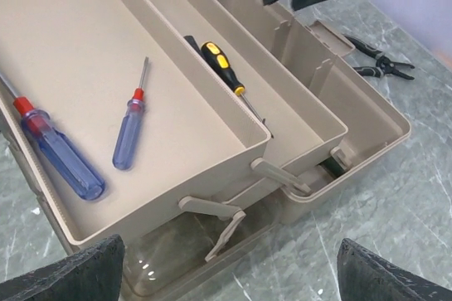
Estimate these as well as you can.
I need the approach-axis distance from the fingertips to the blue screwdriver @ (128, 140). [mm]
154mm
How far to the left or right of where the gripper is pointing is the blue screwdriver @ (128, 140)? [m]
0.097m left
